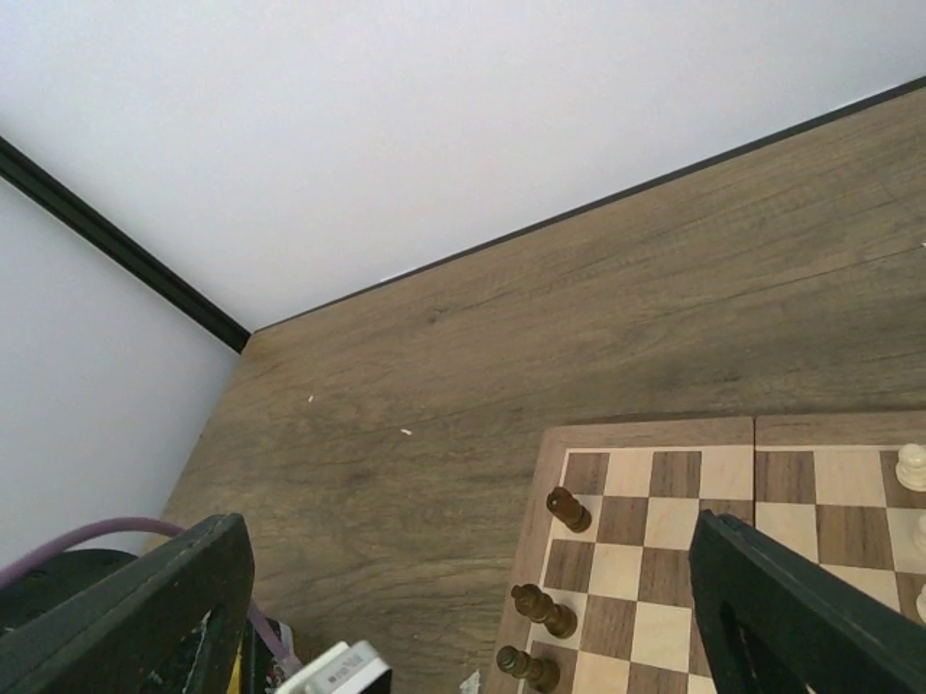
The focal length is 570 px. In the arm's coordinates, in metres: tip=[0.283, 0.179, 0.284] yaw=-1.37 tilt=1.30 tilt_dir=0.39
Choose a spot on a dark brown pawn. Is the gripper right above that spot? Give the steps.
Dark brown pawn: at (541, 673)
Where the gripper would land: below the image
Gap right in the image ≈ -0.100 m
Gap up in the image ≈ 0.051 m
Image right, in the arm's axes = (cos(yaw), sin(yaw)) = (cos(-1.37), sin(-1.37)) = (0.199, -0.980)
Image up, in the arm's axes = (-sin(yaw), cos(yaw)) = (0.980, 0.199)
Move = gap right × image right + gap up × image up = -0.100 × (0.199, -0.980) + 0.051 × (0.980, 0.199) = (0.030, 0.108) m
New position = tip + move = (0.283, 0.179) + (0.030, 0.108) = (0.313, 0.287) m
Length of the move = √(0.030² + 0.108²) = 0.112 m
Lined up (within 0.02 m)? 0.112 ≥ 0.02, so no
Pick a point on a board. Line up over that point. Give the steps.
Board: at (644, 477)
Where the gripper would land: below the image
Gap right in the image ≈ -0.024 m
Gap up in the image ≈ 0.154 m
Image right, in the arm's axes = (cos(yaw), sin(yaw)) = (cos(-1.37), sin(-1.37)) = (0.199, -0.980)
Image up, in the arm's axes = (-sin(yaw), cos(yaw)) = (0.980, 0.199)
Move = gap right × image right + gap up × image up = -0.024 × (0.199, -0.980) + 0.154 × (0.980, 0.199) = (0.146, 0.054) m
New position = tip + move = (0.283, 0.179) + (0.146, 0.054) = (0.429, 0.233) m
Length of the move = √(0.146² + 0.054²) = 0.156 m
Lined up before moving (within 0.02 m)? 0.156 ≥ 0.02, so no
